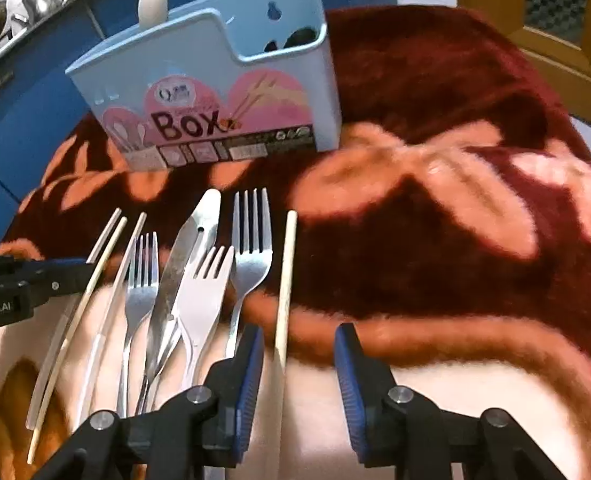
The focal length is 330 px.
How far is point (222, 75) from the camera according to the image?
173 millimetres

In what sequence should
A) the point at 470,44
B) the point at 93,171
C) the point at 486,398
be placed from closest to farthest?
the point at 486,398 < the point at 470,44 < the point at 93,171

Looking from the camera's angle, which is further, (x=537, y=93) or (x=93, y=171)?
(x=93, y=171)

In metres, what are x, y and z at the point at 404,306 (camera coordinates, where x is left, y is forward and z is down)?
(-0.048, 0.136, 0.029)

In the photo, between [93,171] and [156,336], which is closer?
[156,336]

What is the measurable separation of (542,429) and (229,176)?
0.227m

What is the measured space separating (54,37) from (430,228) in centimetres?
76.2

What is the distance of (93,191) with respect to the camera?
25.2 centimetres

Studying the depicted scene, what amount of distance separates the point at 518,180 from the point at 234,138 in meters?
0.183

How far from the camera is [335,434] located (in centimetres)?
11.2

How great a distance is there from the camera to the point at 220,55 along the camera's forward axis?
0.531ft

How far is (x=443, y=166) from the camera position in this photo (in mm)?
172

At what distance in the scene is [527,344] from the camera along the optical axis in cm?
11.0

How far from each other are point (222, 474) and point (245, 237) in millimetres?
119

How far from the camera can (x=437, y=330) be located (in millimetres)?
126

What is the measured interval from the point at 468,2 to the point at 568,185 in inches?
52.87

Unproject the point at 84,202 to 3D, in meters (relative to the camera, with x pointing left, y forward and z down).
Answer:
(0.188, 0.248, -0.035)

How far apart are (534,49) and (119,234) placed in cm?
148.5

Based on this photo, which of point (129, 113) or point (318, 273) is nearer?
point (318, 273)

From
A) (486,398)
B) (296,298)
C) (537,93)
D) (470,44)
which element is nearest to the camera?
(486,398)

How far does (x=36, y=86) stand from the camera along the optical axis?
0.470 metres

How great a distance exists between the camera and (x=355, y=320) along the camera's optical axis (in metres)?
0.138

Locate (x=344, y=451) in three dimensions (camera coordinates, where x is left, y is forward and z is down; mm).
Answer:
(-19, 108, 82)
